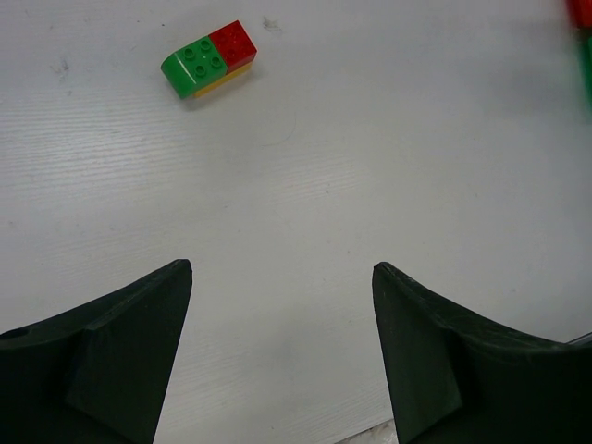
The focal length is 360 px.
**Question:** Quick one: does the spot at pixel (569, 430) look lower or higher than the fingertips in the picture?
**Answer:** lower

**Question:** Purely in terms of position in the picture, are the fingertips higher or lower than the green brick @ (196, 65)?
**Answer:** lower

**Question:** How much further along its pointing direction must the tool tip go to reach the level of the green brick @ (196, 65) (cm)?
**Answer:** 21.4

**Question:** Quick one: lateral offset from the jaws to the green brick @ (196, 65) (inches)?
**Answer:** left: 3.0

